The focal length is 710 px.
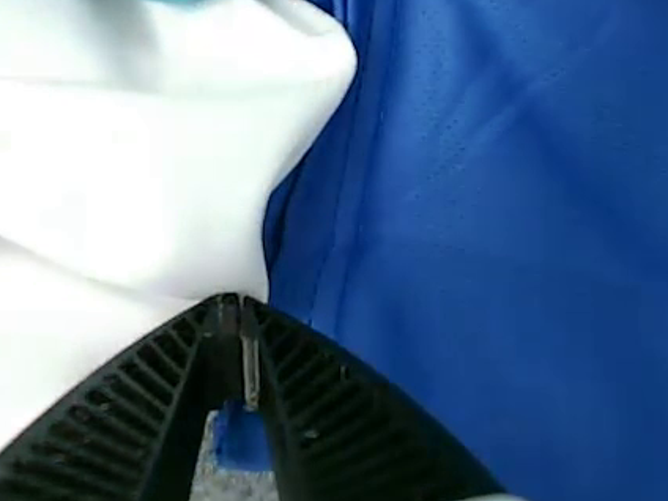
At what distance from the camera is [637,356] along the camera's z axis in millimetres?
151

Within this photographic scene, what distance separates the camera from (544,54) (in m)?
0.137

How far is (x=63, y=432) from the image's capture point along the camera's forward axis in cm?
9.3

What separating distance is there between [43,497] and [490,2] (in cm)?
11.1

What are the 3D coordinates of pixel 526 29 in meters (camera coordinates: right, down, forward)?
(0.036, -0.042, 0.136)

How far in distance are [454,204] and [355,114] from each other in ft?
0.086

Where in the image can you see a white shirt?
[22,191]

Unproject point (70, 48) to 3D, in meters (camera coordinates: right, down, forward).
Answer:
(-0.048, -0.037, 0.125)

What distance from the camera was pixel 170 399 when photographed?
10.1 centimetres

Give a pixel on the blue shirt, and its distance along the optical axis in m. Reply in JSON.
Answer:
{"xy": [541, 224], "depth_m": 0.145}

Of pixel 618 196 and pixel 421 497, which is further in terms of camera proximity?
pixel 618 196

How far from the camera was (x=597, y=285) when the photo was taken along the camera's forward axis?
148 millimetres

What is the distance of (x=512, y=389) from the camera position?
151mm

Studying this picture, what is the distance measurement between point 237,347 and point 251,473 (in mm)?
36

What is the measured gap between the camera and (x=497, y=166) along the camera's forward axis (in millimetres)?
141

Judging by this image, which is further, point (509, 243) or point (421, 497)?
point (509, 243)

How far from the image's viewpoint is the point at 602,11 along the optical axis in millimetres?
140
